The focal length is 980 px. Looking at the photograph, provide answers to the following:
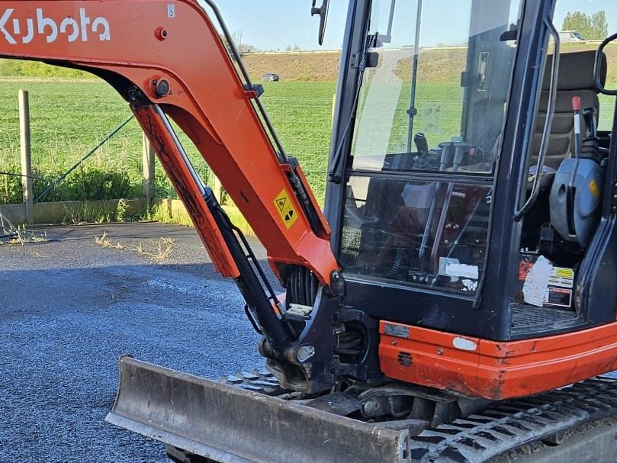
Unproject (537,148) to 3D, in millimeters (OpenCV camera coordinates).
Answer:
(1130, -404, 5154)

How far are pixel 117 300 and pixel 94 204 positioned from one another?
5.93 metres

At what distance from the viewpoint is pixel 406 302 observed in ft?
15.9

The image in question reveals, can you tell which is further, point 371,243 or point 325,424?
point 371,243

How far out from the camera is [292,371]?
16.1 feet

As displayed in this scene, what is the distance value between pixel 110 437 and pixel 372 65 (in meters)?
2.67

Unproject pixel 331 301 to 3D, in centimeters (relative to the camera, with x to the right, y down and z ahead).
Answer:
(11, 35, 485)

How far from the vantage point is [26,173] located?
1431 cm

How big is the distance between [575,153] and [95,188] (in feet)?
36.7

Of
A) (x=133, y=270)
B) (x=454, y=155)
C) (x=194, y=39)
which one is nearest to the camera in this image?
(x=194, y=39)

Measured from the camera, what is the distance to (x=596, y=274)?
509 cm

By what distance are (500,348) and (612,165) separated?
1.21 meters

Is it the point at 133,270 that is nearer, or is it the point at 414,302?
the point at 414,302

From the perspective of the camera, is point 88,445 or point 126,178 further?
point 126,178

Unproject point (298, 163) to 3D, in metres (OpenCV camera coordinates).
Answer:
(-0.06, -0.32, 4.73)

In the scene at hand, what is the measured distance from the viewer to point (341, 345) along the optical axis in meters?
4.94

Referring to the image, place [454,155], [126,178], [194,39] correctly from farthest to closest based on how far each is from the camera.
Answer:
[126,178] → [454,155] → [194,39]

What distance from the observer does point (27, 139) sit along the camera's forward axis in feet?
47.1

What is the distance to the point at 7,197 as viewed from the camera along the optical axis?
14.4 m

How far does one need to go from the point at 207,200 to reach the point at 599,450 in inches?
102

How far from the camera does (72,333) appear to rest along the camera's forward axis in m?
8.24

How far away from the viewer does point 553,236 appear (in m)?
5.25

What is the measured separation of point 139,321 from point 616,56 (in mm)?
4929
